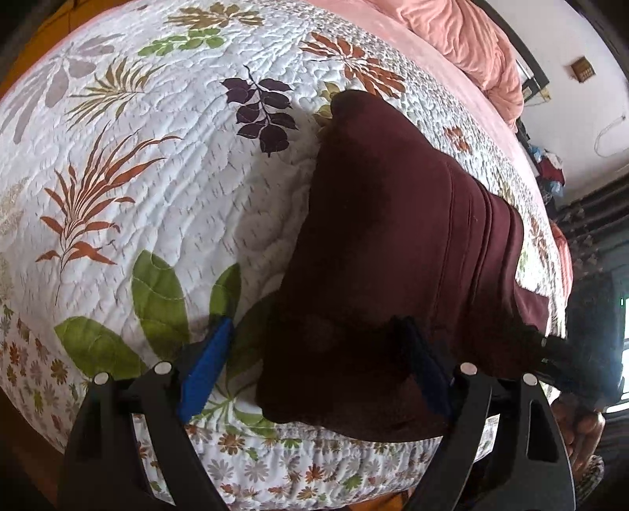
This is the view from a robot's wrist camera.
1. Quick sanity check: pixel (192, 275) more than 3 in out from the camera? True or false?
True.
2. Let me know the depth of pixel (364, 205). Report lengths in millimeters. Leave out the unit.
116
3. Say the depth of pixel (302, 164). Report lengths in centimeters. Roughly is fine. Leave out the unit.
16
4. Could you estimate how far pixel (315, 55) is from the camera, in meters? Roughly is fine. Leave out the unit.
0.21
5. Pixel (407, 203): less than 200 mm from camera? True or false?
True.
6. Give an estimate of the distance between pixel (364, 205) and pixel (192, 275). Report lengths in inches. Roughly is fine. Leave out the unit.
4
